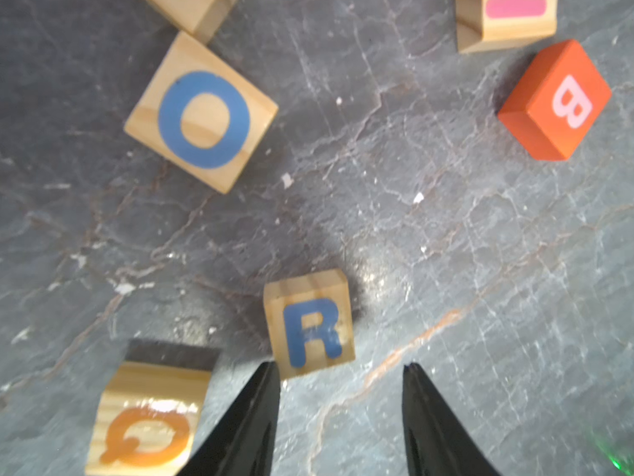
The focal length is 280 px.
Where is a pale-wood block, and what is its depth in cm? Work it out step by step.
Location: (307, 305)
Edge pixels: (269, 332), (350, 315)
Apparent span = √((350 − 269)² + (332 − 315)²) = 83 px
Real span ≈ 2.8 cm
Depth = focal length × real span ÷ apparent span = 280 × 2.8 ÷ 83 = 9.4 cm
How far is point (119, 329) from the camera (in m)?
0.097
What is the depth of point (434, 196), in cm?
11.6
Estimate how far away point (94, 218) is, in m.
0.089
